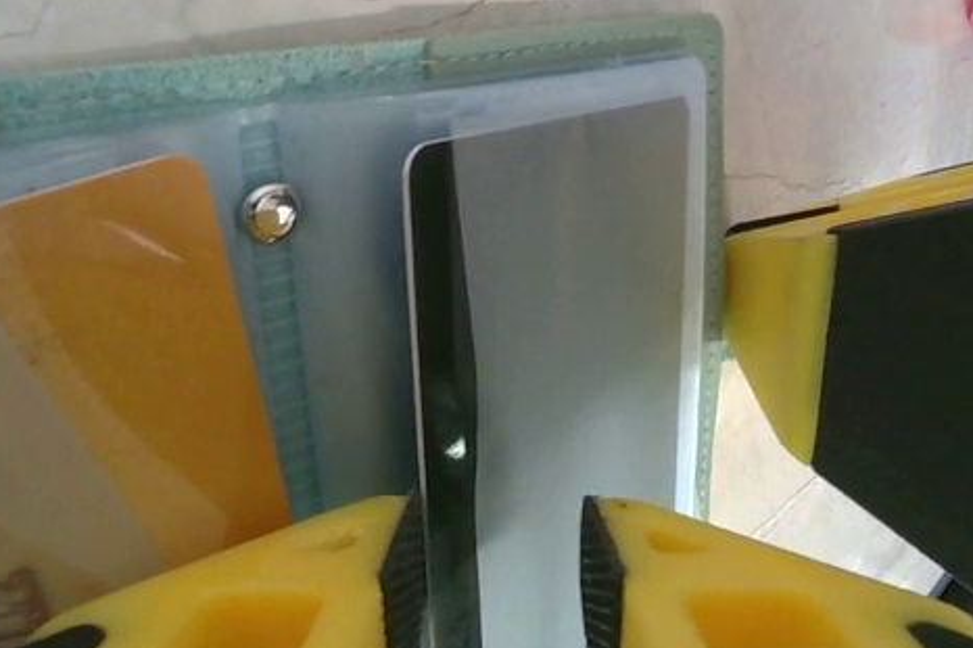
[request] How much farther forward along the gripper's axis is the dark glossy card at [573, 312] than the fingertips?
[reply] The along-axis distance from the fingertips to the dark glossy card at [573, 312] works out to 3.1 centimeters.
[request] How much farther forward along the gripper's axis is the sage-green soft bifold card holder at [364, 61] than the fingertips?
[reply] The along-axis distance from the fingertips to the sage-green soft bifold card holder at [364, 61] works out to 2.3 centimeters.
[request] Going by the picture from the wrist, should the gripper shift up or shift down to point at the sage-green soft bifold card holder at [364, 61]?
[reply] Aiming the end effector at the sage-green soft bifold card holder at [364, 61] requires, in the camera image, a move up.
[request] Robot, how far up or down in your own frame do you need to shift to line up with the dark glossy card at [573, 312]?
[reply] To bring the jaws onto the dark glossy card at [573, 312] vertically in the wrist view, the gripper should travel 1.1 centimeters up.
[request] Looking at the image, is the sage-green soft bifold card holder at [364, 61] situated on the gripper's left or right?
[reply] The sage-green soft bifold card holder at [364, 61] lies to the gripper's left.
